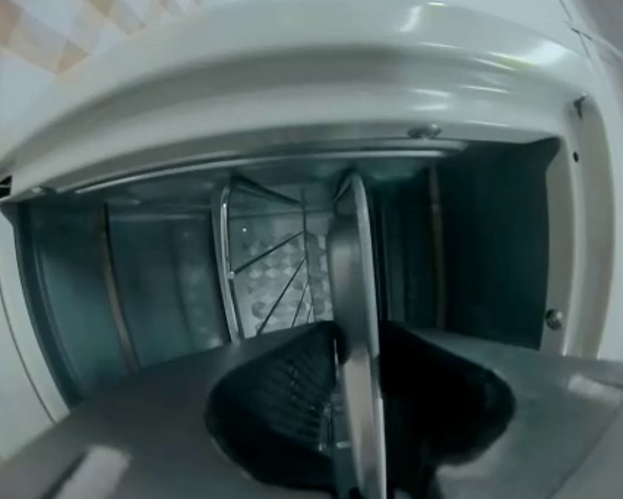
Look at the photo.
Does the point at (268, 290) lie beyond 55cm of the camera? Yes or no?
no

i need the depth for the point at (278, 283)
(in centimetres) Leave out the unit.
29.6

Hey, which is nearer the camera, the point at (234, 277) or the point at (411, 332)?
point at (411, 332)

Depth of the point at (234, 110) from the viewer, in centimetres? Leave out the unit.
4.5

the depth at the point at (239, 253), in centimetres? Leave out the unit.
28.8

